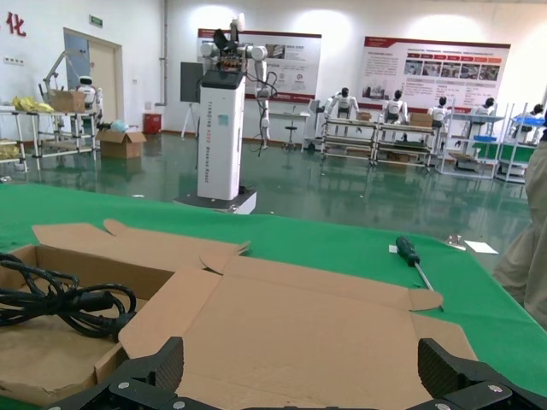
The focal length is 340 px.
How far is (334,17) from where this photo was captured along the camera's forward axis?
6.213 meters

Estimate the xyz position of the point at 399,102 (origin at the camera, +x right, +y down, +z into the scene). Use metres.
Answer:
(2.218, -1.861, 5.955)

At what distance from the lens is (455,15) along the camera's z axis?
585.9 cm

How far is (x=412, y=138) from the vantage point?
236.66 inches

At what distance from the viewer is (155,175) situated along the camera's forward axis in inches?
173.74

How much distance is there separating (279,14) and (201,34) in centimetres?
161.7

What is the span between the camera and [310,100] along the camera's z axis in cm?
658.5

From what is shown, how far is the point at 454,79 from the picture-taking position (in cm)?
605.8

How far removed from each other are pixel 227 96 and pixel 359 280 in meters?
2.259

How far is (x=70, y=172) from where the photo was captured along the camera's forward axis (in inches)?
166.00

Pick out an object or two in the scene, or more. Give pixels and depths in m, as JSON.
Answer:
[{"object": "broad lid", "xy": [300, 317], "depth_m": 0.363}]

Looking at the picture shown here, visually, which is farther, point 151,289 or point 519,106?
point 519,106

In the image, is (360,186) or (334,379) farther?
(360,186)

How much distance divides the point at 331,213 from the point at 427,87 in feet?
13.791

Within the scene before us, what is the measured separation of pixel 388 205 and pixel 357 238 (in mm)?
3375

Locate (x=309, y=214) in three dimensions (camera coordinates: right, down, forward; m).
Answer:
(0.350, 0.080, 3.413)

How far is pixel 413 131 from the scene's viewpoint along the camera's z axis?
5.765 metres

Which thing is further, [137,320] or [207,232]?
[207,232]
